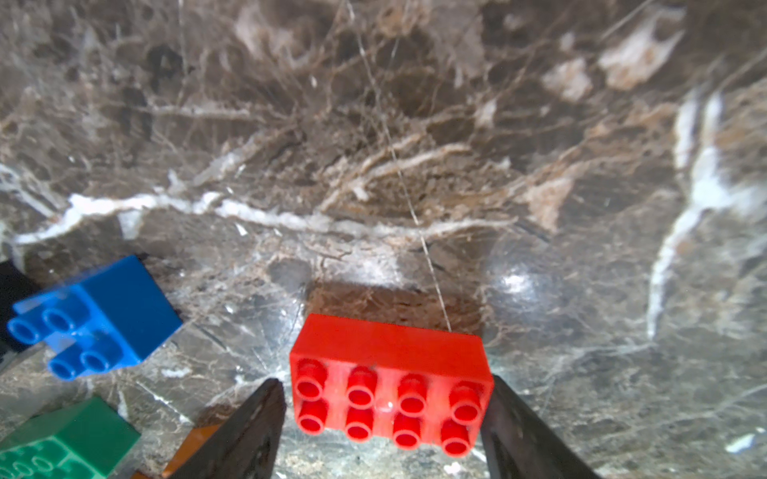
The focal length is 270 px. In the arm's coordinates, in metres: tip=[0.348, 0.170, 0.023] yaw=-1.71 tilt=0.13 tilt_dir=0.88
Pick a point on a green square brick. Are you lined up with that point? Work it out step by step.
Green square brick: at (73, 443)
Where the gripper would land: (384, 391)
Error right in the image ≈ -0.146 m
Error up in the image ≈ -0.048 m
Image right, in the arm's axes = (cos(yaw), sin(yaw)) = (cos(-1.71), sin(-1.71)) = (-0.139, -0.990)
Image up, in the arm's axes = (-sin(yaw), cos(yaw)) = (0.990, -0.139)
Move = error right * image right + error up * image up = -0.146 * (-0.139, -0.990) + (-0.048) * (0.990, -0.139) = (-0.027, 0.151) m
New position = tip + move = (0.348, 0.170) + (-0.027, 0.151) = (0.321, 0.321) m
Distance to move = sqrt((-0.027)^2 + 0.151^2) = 0.153 m
Lined up (within 0.02 m)? 0.153 >= 0.02, so no
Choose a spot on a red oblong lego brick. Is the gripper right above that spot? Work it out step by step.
Red oblong lego brick: at (430, 370)
Where the gripper would land: (384, 391)
Error right in the image ≈ 0.015 m
Error up in the image ≈ 0.017 m
Image right, in the arm's axes = (cos(yaw), sin(yaw)) = (cos(-1.71), sin(-1.71)) = (-0.139, -0.990)
Image up, in the arm's axes = (-sin(yaw), cos(yaw)) = (0.990, -0.139)
Move = error right * image right + error up * image up = 0.015 * (-0.139, -0.990) + 0.017 * (0.990, -0.139) = (0.015, -0.017) m
New position = tip + move = (0.348, 0.170) + (0.015, -0.017) = (0.363, 0.153) m
Distance to move = sqrt(0.015^2 + (-0.017)^2) = 0.023 m
Lined up (within 0.02 m)? 0.023 >= 0.02, so no
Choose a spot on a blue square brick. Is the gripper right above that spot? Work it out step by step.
Blue square brick: at (102, 320)
Where the gripper would land: (384, 391)
Error right in the image ≈ -0.093 m
Error up in the image ≈ 0.026 m
Image right, in the arm's axes = (cos(yaw), sin(yaw)) = (cos(-1.71), sin(-1.71)) = (-0.139, -0.990)
Image up, in the arm's axes = (-sin(yaw), cos(yaw)) = (0.990, -0.139)
Move = error right * image right + error up * image up = -0.093 * (-0.139, -0.990) + 0.026 * (0.990, -0.139) = (0.039, 0.088) m
New position = tip + move = (0.348, 0.170) + (0.039, 0.088) = (0.387, 0.258) m
Distance to move = sqrt(0.039^2 + 0.088^2) = 0.096 m
Lined up (within 0.02 m)? 0.096 >= 0.02, so no
